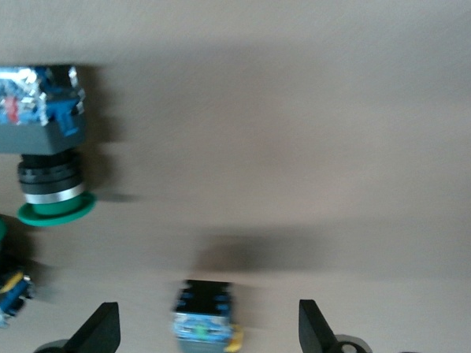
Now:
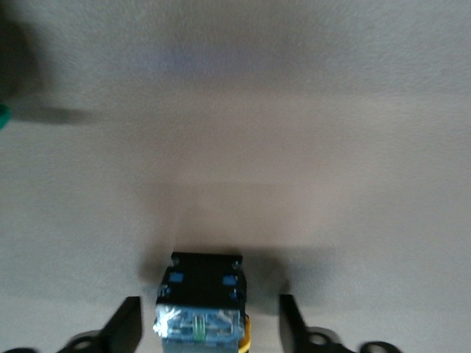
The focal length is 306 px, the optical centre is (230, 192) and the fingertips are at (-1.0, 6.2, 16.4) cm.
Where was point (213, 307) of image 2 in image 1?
[209, 315]
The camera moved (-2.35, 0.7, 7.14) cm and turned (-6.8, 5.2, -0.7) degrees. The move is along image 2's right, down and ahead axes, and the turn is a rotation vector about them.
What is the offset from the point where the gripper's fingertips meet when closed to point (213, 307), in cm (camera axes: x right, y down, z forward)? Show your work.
Same point in image 1: (209, 315)
Lens distortion: small
With the camera's turn undone = (209, 315) rotated by (6.8, -5.2, 0.7) degrees = (181, 275)
Shift in x = 181 - 213 = -32 px
Pixels from centre = 181 - 230 = -49 px
Depth = (focal length * move right - pixels from centre * move ahead) / shift = (306 * (-2.35) - (-49) * 7.14) / (-32) = (-719.1 - (-349.86)) / (-32) = -369.24 / (-32) = 11.5 cm
Right of the camera = (x - centre x) * depth / focal length = (213 - 230) * 11.5 / 306 = -0.6 cm
Down from the camera = (y - centre y) * depth / focal length = (307 - 192) * 11.5 / 306 = 4.3 cm
Offset = (right, down, depth) - fingertips = (-0.6, 4.3, 11.5) - (-1.0, 6.2, 16.4) = (0.4, -1.9, -4.9) cm
Between the fingers? no
